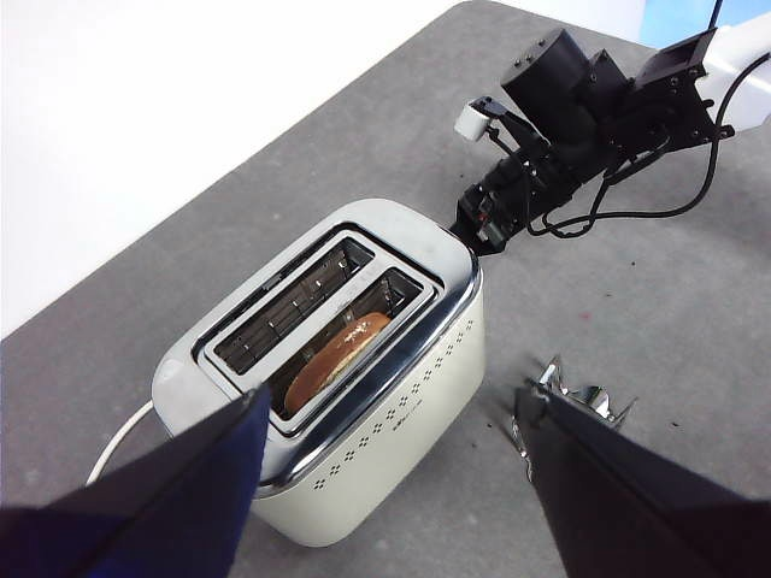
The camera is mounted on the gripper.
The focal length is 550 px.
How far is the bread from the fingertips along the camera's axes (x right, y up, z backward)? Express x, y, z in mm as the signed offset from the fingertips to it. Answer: -50, -25, -262
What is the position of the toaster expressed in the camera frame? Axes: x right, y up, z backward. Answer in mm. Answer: -15, 25, -436
